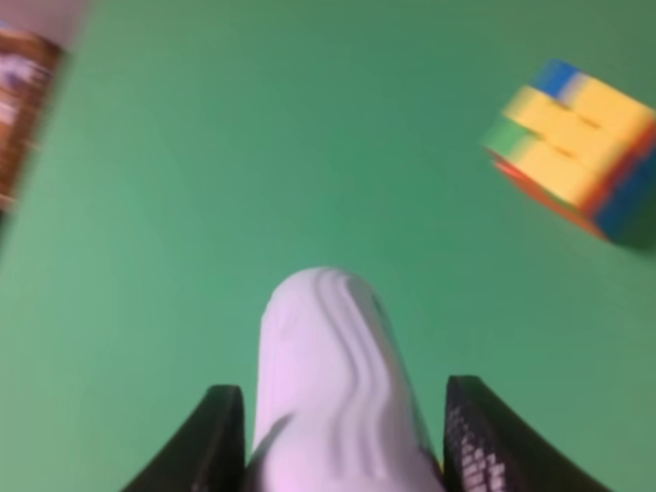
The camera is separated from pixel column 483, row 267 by 37.0 centimetres.
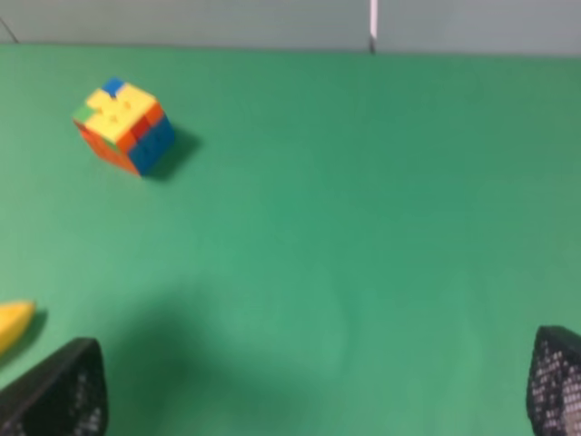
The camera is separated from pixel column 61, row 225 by 50.3 centimetres.
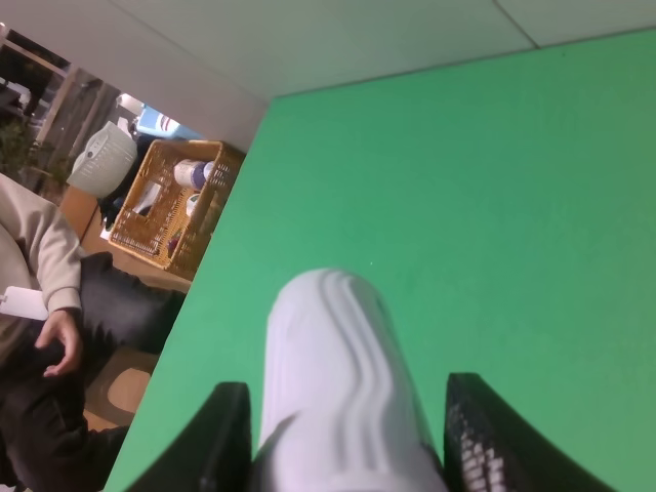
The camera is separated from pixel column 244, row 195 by 73.3 centimetres.
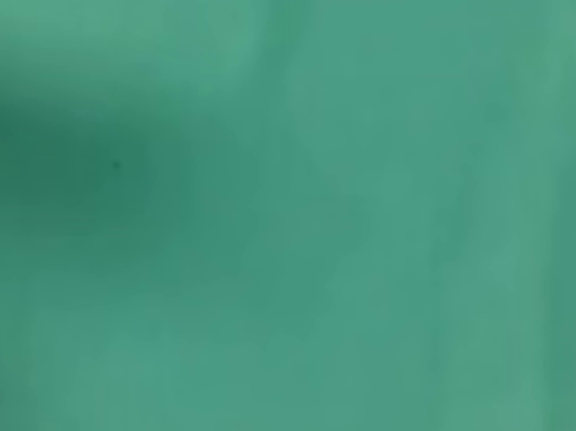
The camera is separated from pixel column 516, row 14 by 39.6 centimetres.
